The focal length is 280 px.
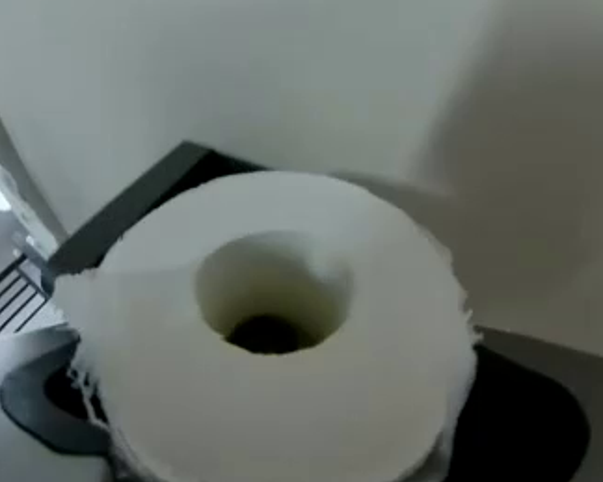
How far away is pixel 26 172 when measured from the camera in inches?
12.28

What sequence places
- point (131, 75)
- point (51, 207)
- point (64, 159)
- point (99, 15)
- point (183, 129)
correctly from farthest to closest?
point (51, 207) → point (64, 159) → point (183, 129) → point (131, 75) → point (99, 15)

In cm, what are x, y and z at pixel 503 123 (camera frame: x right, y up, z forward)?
(9.9, 5.1, 11.2)

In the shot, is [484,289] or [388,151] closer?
[388,151]

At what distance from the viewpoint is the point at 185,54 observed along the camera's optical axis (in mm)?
125

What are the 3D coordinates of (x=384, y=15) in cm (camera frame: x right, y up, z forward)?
(3.6, 8.9, 8.8)

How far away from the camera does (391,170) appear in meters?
0.15

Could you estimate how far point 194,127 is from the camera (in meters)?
0.17

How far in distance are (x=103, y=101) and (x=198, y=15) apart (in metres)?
0.10

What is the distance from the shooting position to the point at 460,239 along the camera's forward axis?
16.9 centimetres

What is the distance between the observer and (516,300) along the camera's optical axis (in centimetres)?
18.1

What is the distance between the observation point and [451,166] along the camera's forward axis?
14.1 centimetres

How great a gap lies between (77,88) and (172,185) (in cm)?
11.9

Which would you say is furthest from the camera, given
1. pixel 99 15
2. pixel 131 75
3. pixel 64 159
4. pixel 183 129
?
pixel 64 159

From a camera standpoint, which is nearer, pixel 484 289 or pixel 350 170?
pixel 350 170

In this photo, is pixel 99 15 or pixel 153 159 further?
pixel 153 159

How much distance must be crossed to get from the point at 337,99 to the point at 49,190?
446 mm

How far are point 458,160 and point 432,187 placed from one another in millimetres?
21

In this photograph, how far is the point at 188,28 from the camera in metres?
0.11

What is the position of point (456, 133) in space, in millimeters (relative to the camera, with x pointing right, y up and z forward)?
(79, 51, 125)

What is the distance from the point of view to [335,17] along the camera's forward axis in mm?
94

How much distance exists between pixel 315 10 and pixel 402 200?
0.378 ft

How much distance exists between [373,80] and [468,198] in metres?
0.09
